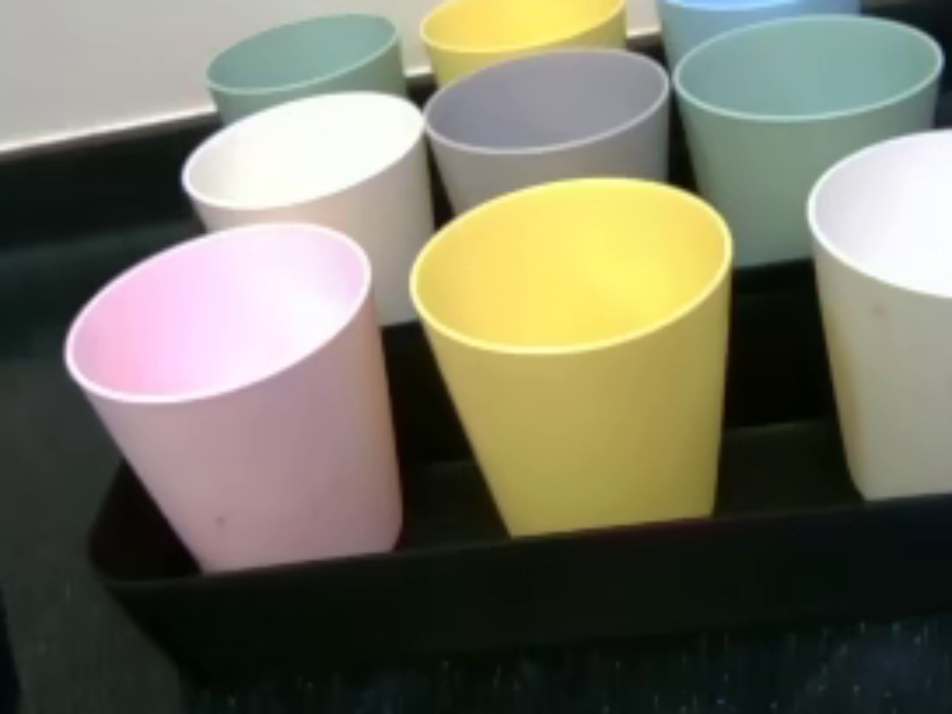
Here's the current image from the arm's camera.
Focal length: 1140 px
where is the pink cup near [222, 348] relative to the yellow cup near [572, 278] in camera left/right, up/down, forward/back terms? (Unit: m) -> 0.093 metres left / 0.019 metres down / 0.000 metres back.
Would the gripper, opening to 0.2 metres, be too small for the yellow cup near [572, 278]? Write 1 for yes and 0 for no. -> 0
